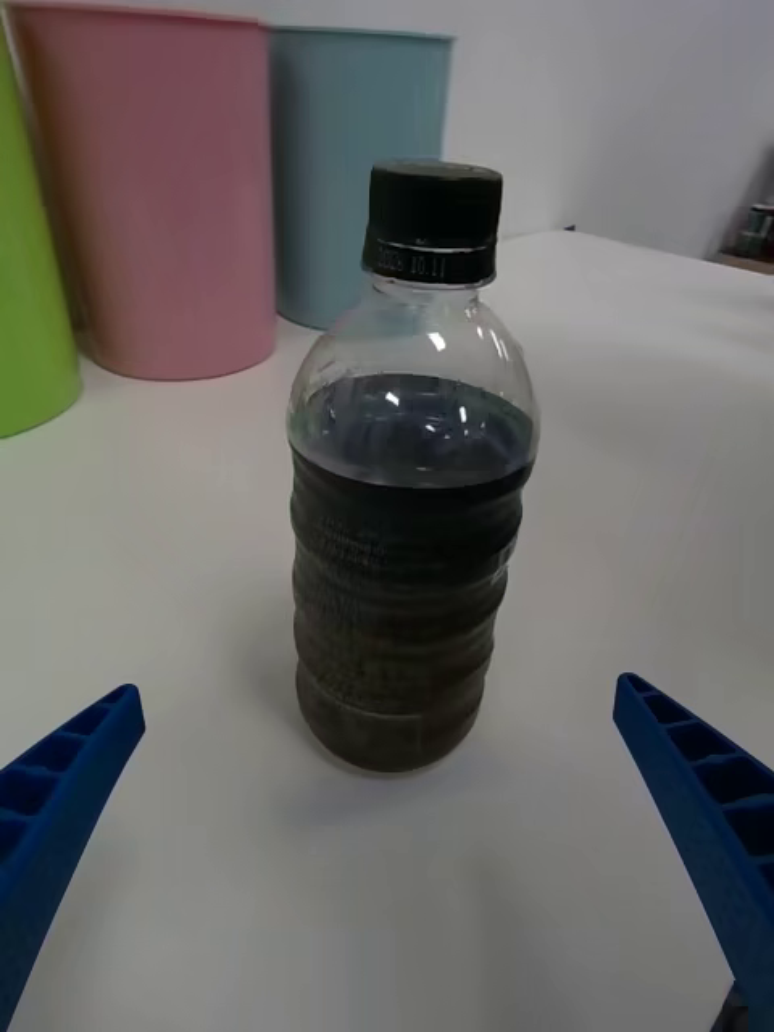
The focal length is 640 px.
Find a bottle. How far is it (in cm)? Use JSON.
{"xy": [410, 486], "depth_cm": 15.1}
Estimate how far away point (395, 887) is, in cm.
19.2
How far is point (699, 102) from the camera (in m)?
1.085
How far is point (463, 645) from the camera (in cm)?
19.1
